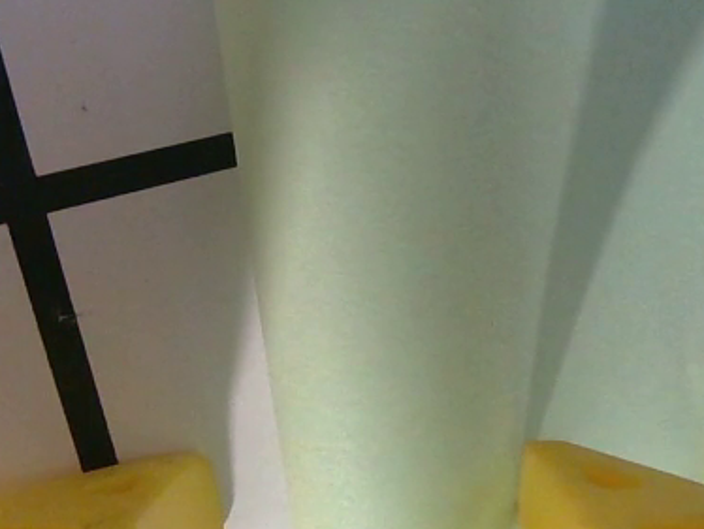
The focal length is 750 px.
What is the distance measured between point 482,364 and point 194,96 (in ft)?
0.173

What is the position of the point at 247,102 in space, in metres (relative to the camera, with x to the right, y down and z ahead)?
(-0.012, -0.018, 0.081)

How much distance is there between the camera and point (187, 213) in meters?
0.083

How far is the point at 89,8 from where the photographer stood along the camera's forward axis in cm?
7.3

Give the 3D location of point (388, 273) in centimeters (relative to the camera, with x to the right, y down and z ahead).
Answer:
(0.5, 0.1, 9.3)

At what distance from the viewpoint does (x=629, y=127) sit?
0.104 meters

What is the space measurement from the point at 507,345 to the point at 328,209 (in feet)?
0.113

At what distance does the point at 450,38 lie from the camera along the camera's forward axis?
0.290ft

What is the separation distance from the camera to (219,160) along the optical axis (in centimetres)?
8.2

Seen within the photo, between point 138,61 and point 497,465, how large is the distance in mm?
74

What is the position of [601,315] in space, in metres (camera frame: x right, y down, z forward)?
(0.037, 0.007, 0.111)

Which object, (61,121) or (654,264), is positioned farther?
(654,264)

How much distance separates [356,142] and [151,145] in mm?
23

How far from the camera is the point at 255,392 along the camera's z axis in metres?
0.092

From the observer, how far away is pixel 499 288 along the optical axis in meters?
0.101

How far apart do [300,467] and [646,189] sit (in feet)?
0.206

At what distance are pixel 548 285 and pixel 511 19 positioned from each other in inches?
1.46

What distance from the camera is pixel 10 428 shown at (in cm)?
8.2

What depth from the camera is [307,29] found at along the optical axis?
0.081m

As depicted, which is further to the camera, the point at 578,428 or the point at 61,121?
the point at 578,428

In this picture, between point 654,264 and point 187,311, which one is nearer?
point 187,311
